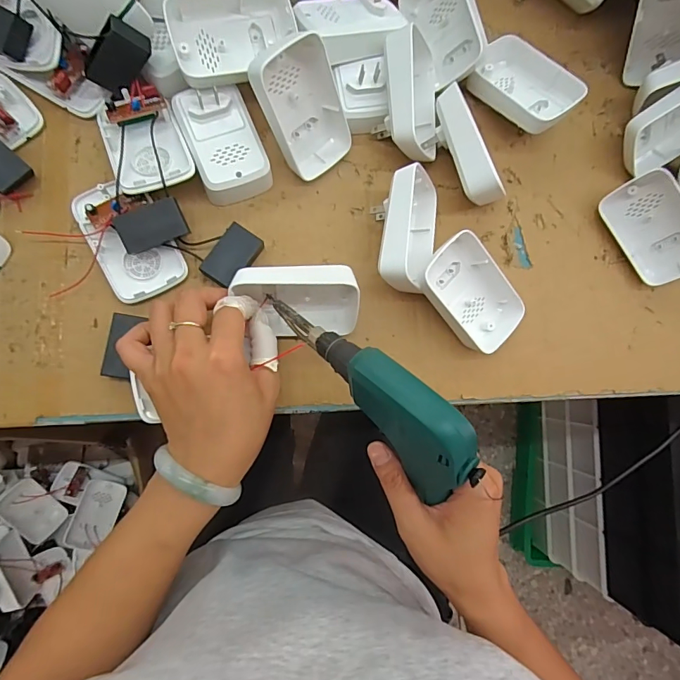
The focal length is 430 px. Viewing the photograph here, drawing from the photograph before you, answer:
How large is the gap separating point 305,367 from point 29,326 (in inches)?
8.41

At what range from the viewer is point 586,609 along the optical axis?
1.162 meters

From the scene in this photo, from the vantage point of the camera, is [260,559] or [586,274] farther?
[586,274]

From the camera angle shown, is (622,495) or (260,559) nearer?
(260,559)

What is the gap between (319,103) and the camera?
35.5 cm

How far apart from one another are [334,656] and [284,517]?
0.738 ft

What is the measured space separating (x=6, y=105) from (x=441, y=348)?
39.8cm

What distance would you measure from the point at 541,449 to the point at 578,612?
48.9cm

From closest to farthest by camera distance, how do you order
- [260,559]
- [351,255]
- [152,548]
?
[152,548] → [260,559] → [351,255]

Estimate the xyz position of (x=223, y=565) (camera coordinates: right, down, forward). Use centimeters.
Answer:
(-8.2, 15.8, 30.2)

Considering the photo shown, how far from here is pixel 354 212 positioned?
0.376 m

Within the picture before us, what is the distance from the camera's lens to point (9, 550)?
1.957 ft

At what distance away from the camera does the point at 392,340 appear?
14.60 inches

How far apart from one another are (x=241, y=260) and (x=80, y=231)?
0.424 feet

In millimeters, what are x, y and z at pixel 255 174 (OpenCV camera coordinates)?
(-67, -133, 345)

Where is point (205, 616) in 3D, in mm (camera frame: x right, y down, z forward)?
(-78, 160, 250)

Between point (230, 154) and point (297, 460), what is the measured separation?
418 mm

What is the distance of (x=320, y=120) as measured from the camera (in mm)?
364

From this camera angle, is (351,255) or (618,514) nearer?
(351,255)

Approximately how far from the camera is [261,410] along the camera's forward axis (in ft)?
0.948

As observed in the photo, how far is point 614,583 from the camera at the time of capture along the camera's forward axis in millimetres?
854

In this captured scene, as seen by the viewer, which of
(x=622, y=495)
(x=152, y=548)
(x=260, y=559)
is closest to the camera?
(x=152, y=548)

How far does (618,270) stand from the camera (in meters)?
0.406
